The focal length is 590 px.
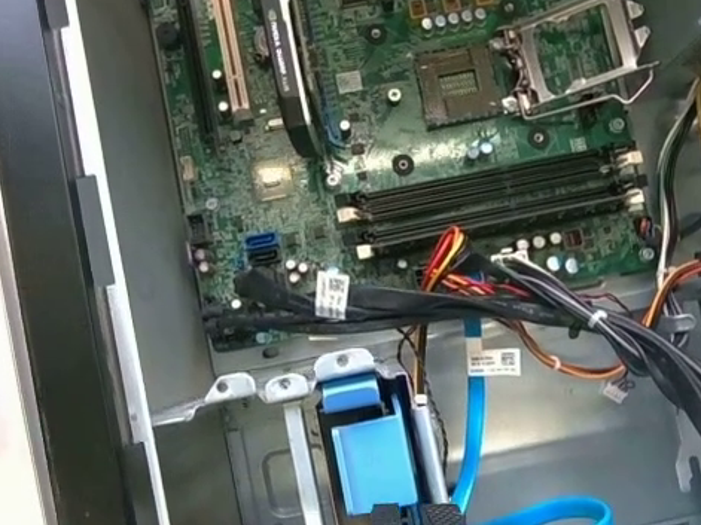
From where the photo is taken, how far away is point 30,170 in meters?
0.17

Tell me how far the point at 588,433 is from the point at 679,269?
10.1cm

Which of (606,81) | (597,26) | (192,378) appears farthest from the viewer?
(597,26)

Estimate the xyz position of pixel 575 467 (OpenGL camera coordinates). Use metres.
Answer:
(0.124, -0.113, -0.314)

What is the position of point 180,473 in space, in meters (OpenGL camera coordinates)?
(-0.070, -0.088, -0.242)

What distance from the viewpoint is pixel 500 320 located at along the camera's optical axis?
0.27 m

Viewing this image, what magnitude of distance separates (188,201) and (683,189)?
272mm

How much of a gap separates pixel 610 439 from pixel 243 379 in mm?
235

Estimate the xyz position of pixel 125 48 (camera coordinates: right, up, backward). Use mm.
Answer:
(-104, 99, -285)

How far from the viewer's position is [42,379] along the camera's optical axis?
159 millimetres

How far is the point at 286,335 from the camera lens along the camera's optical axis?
0.32 metres

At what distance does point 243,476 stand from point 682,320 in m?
0.24

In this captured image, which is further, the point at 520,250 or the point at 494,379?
the point at 494,379

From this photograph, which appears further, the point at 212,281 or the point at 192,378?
the point at 212,281

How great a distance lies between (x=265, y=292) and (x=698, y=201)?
0.24m

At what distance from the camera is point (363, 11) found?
1.100ft

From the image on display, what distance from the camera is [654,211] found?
1.045 ft

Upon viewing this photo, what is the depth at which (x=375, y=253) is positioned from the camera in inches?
11.89

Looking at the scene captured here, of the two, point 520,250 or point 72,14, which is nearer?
point 72,14

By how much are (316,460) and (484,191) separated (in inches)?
7.38

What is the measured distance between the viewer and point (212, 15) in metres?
0.33

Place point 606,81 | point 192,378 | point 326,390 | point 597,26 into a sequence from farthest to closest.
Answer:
point 597,26 → point 606,81 → point 192,378 → point 326,390

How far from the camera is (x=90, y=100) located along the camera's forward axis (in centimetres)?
17.6
